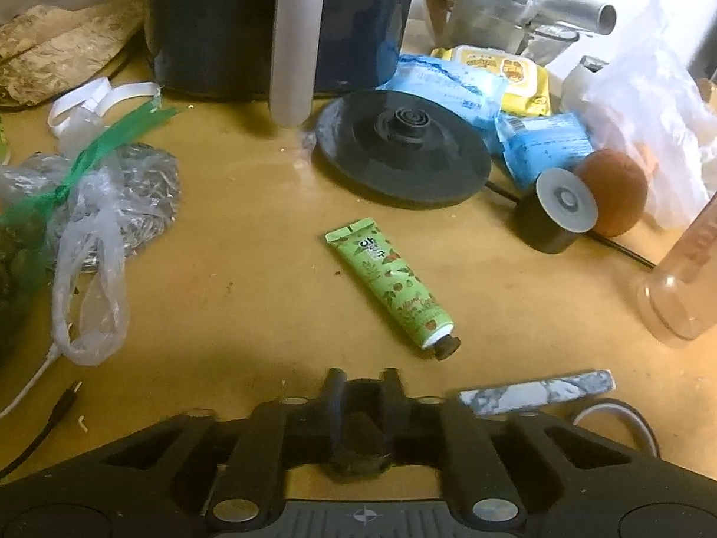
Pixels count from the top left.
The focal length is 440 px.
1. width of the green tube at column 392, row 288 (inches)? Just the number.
1.0
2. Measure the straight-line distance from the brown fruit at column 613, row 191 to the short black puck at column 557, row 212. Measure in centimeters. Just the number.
6.6
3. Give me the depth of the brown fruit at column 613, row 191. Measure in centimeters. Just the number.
29.4
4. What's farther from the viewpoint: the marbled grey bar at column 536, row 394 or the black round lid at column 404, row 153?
black round lid
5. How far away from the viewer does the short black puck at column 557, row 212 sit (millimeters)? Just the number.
276
